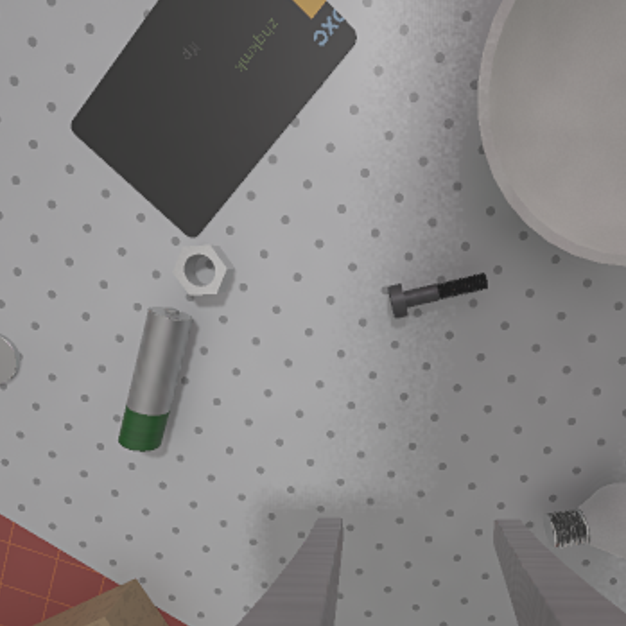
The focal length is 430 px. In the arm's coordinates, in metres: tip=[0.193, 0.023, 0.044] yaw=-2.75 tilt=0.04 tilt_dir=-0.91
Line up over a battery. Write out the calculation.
Battery: at (155, 379)
Where the gripper would land: (408, 450)
Error right in the image ≈ -0.087 m
Error up in the image ≈ 0.031 m
Image right, in the arm's axes = (cos(yaw), sin(yaw)) = (cos(-2.75), sin(-2.75)) = (-0.924, -0.382)
Image up, in the arm's axes = (-sin(yaw), cos(yaw)) = (0.382, -0.924)
Move = error right × image right + error up × image up = -0.087 × (-0.924, -0.382) + 0.031 × (0.382, -0.924) = (0.092, 0.005) m
Target = tip + move = (0.193, 0.023) + (0.092, 0.005) = (0.285, 0.028) m
Length of the move = √(0.092² + 0.005²) = 0.092 m
Lined up to begin with (within 0.02 m)? 0.092 ≥ 0.02, so no
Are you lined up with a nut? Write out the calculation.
Nut: at (189, 269)
Where the gripper would land: (408, 450)
Error right in the image ≈ -0.076 m
Error up in the image ≈ 0.067 m
Image right, in the arm's axes = (cos(yaw), sin(yaw)) = (cos(-2.75), sin(-2.75)) = (-0.924, -0.382)
Image up, in the arm's axes = (-sin(yaw), cos(yaw)) = (0.382, -0.924)
Move = error right × image right + error up × image up = -0.076 × (-0.924, -0.382) + 0.067 × (0.382, -0.924) = (0.096, -0.033) m
Target = tip + move = (0.193, 0.023) + (0.096, -0.033) = (0.289, -0.010) m
Length of the move = √(0.096² + (-0.033)²) = 0.102 m
Lined up (within 0.02 m)? 0.102 ≥ 0.02, so no
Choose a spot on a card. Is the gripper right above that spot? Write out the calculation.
Card: at (214, 74)
Where the gripper would land: (408, 450)
Error right in the image ≈ -0.064 m
Error up in the image ≈ 0.129 m
Image right, in the arm's axes = (cos(yaw), sin(yaw)) = (cos(-2.75), sin(-2.75)) = (-0.924, -0.382)
Image up, in the arm's axes = (-sin(yaw), cos(yaw)) = (0.382, -0.924)
Move = error right × image right + error up × image up = -0.064 × (-0.924, -0.382) + 0.129 × (0.382, -0.924) = (0.108, -0.095) m
Target = tip + move = (0.193, 0.023) + (0.108, -0.095) = (0.301, -0.072) m
Length of the move = √(0.108² + (-0.095)²) = 0.144 m
Lined up (within 0.02 m)? 0.144 ≥ 0.02, so no
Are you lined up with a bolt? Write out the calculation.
Bolt: at (433, 293)
Where the gripper would land: (408, 450)
Error right in the image ≈ 0.007 m
Error up in the image ≈ 0.060 m
Image right, in the arm's axes = (cos(yaw), sin(yaw)) = (cos(-2.75), sin(-2.75)) = (-0.924, -0.382)
Image up, in the arm's axes = (-sin(yaw), cos(yaw)) = (0.382, -0.924)
Move = error right × image right + error up × image up = 0.007 × (-0.924, -0.382) + 0.060 × (0.382, -0.924) = (0.016, -0.058) m
Target = tip + move = (0.193, 0.023) + (0.016, -0.058) = (0.209, -0.035) m
Length of the move = √(0.016² + (-0.058)²) = 0.060 m
Lined up (within 0.02 m)? 0.060 ≥ 0.02, so no
